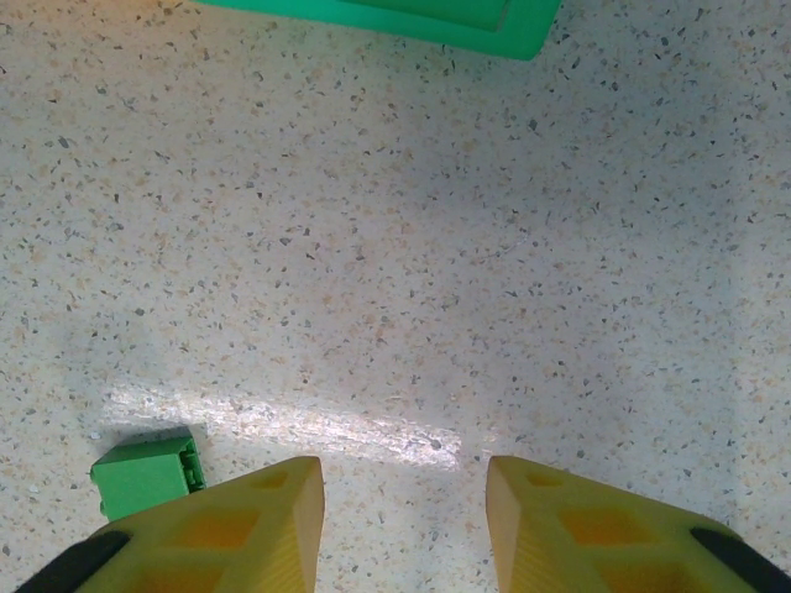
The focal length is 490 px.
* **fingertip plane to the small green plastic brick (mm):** 82
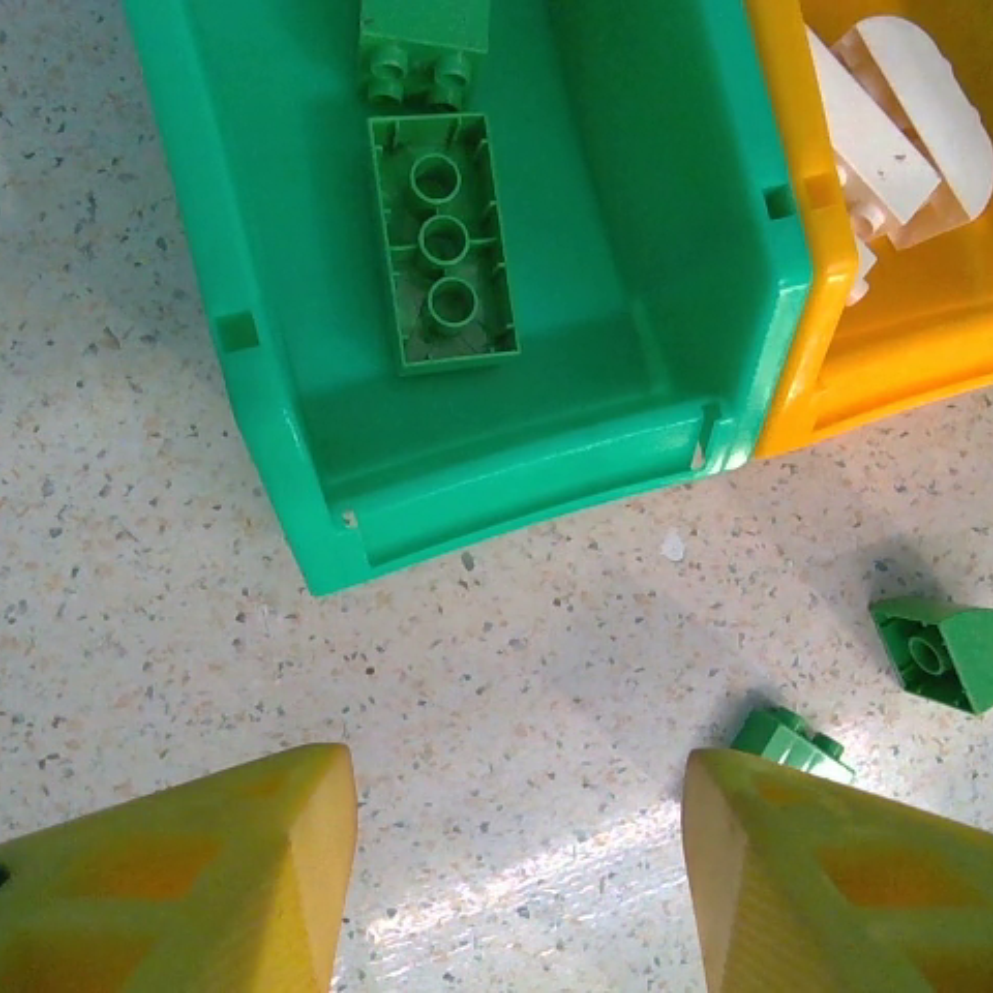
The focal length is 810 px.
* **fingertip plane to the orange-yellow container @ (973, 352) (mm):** 150
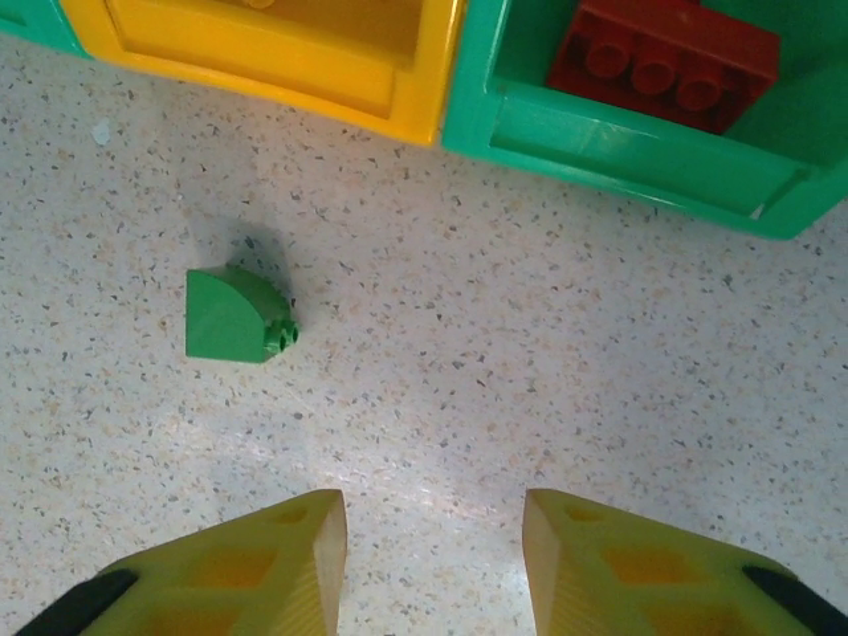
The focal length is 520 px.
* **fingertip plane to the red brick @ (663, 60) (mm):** 112
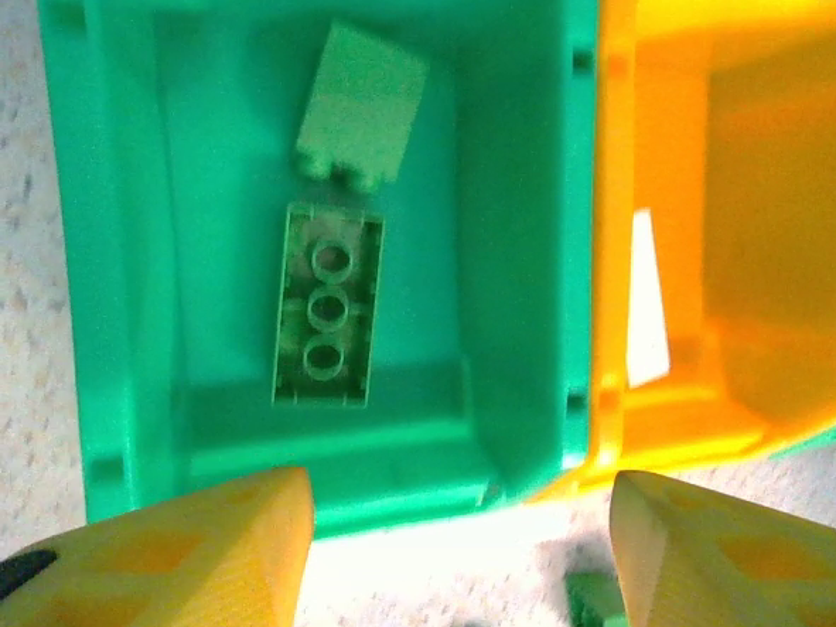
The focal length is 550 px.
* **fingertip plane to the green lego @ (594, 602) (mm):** 84
